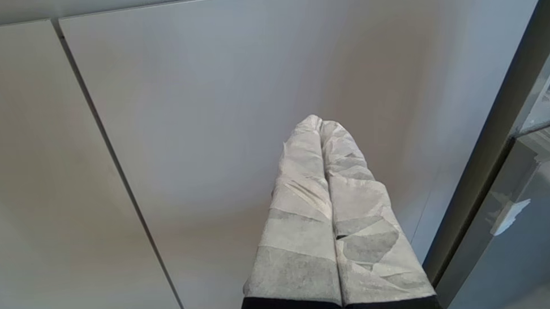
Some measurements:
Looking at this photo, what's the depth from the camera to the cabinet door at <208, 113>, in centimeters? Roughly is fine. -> roughly 35 centimeters
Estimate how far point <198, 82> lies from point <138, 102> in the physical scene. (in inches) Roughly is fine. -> roughly 2 inches
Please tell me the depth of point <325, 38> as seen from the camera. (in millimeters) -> roughly 346 millimeters
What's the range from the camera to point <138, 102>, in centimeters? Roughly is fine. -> roughly 32 centimeters
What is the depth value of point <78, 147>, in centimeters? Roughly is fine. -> roughly 32 centimeters
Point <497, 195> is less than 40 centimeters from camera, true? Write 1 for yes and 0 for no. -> 0
